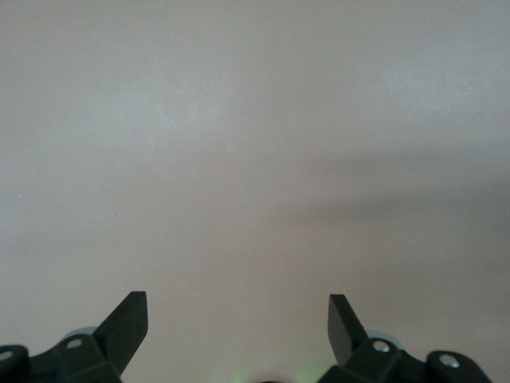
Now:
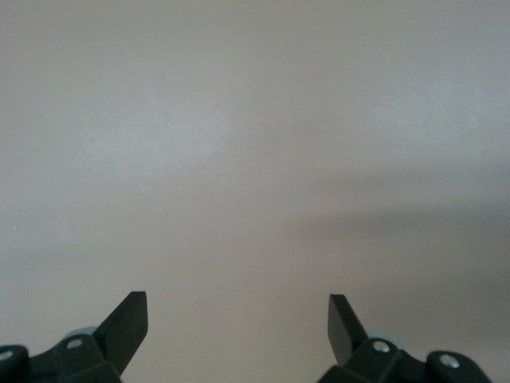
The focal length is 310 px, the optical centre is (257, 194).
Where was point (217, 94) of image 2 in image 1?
[224, 56]
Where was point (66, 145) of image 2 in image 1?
[69, 110]
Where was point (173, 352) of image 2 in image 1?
[181, 316]
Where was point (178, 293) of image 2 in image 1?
[185, 259]
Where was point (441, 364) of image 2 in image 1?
on the gripper
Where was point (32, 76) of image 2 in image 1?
[29, 37]
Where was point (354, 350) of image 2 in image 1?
on the gripper
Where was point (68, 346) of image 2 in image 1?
on the gripper
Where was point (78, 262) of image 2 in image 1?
[85, 230]
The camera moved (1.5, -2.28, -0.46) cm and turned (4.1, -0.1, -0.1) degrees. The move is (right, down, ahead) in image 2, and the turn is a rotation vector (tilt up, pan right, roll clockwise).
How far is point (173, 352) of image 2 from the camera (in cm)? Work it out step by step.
Same point in image 1: (181, 316)
Lens distortion: small
Corrected for the turn = (181, 316) rotated by (-4.1, 0.1, 0.1) degrees = (179, 342)
Disparity in y = 342 - 352 = -10 px
Pixels from centre = 342 - 194 = 148 px
Depth = (focal length * move down - pixels from centre * move ahead) / disparity = (310 * (-2.28) - 148 * (-0.46)) / (-10) = (-706.8 - (-68.08)) / (-10) = -638.72 / (-10) = 63.9 cm
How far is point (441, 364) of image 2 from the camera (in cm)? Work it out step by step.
Same point in image 1: it moves with the camera, so can't triangulate
Estimated depth: about 9.5 cm
